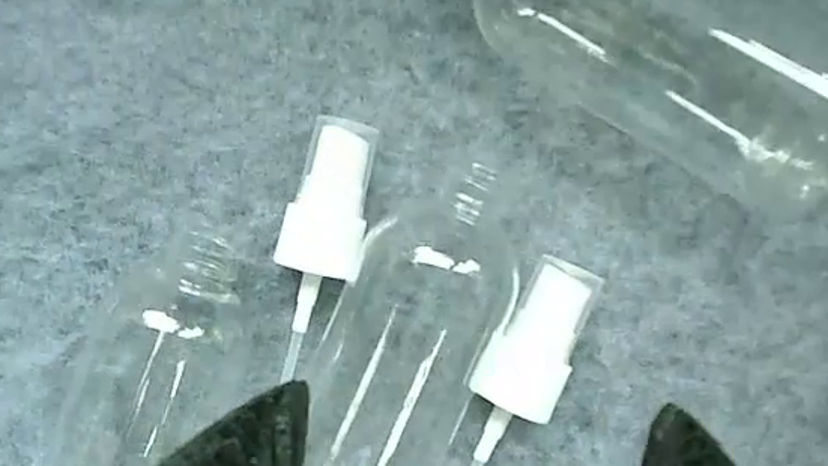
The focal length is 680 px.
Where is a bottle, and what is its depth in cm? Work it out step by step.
Location: (392, 363)
Opposite edges: (321, 339), (466, 402)
Size in pixels = sqrt((466 - 321)^2 + (402 - 339)^2) = 158 px
Actual size ≈ 4.5 cm
Distance = focal length * actual size / size in pixels = 680 * 4.5 / 158 = 19.4 cm
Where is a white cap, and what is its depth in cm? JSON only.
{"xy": [522, 370], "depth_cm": 17.2}
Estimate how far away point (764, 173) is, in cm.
18.1
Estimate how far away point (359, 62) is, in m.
0.19
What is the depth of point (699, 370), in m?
0.18
